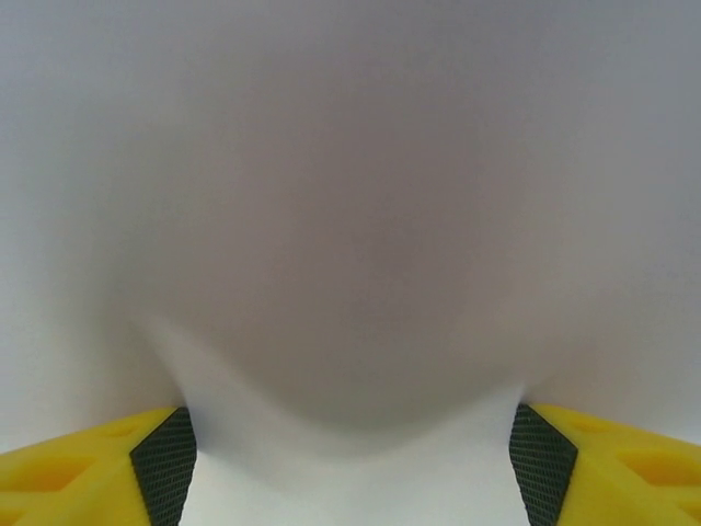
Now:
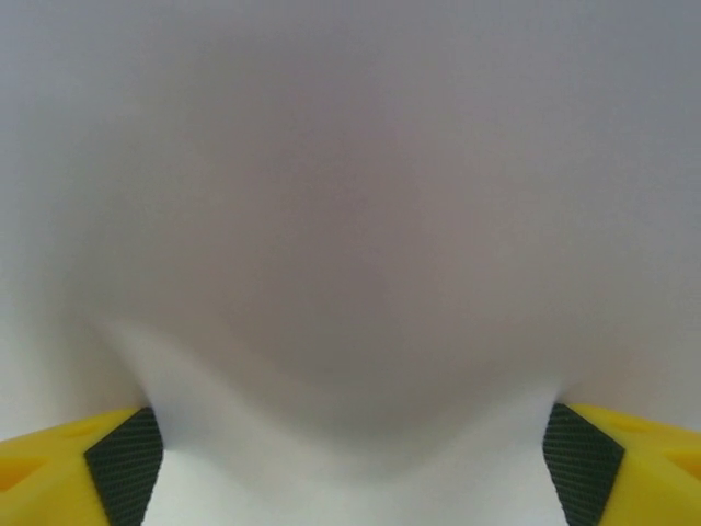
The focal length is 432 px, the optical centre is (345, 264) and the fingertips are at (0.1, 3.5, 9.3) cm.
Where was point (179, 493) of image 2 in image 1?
[210, 493]
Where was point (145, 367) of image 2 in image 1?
[183, 368]
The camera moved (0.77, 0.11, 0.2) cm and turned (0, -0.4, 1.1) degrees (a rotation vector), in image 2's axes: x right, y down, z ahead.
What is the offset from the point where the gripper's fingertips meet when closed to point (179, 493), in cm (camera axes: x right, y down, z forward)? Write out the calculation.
In image 1: (210, 493)
Lens distortion: small
Without the rotation = (210, 493) rotated by (0, 0.4, -1.1) degrees = (218, 495)
Disparity in x = 218 − 179 = 39 px
Pixels from centre = 218 − 345 = -127 px
Depth = (focal length × move right − pixels from centre × move ahead) ÷ disparity = (432 × 0.77 − (-127) × 0.2) ÷ 39 = (332.64 − (-25.4)) ÷ 39 = 358.04 ÷ 39 = 9.2 cm
Right of the camera = (x − centre x) × depth ÷ focal length = (179 − 345) × 9.2 ÷ 432 = -3.5 cm
Down from the camera = (y − centre y) × depth ÷ focal length = (493 − 264) × 9.2 ÷ 432 = 4.9 cm
From the fingertips = (right, down, depth) − fingertips = (-3.5, 4.9, 9.2) − (0.1, 3.5, 9.3) = (-3.6, 1.4, -0.1) cm
Between the fingers? maybe
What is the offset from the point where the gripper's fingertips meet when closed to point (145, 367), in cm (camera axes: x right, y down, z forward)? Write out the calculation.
In image 1: (183, 368)
Lens distortion: small
Without the rotation = (183, 368) rotated by (0, 0.4, -1.1) degrees = (188, 371)
Disparity in x = 188 − 145 = 43 px
Pixels from centre = 188 − 345 = -157 px
Depth = (focal length × move right − pixels from centre × move ahead) ÷ disparity = (432 × 0.77 − (-157) × 0.2) ÷ 43 = (332.64 − (-31.4)) ÷ 43 = 364.04 ÷ 43 = 8.5 cm
Right of the camera = (x − centre x) × depth ÷ focal length = (145 − 345) × 8.5 ÷ 432 = -3.9 cm
Down from the camera = (y − centre y) × depth ÷ focal length = (367 − 264) × 8.5 ÷ 432 = 2.0 cm
From the fingertips = (right, down, depth) − fingertips = (-3.9, 2.0, 8.5) − (0.1, 3.5, 9.3) = (-4.0, -1.5, -0.8) cm
Between the fingers? maybe
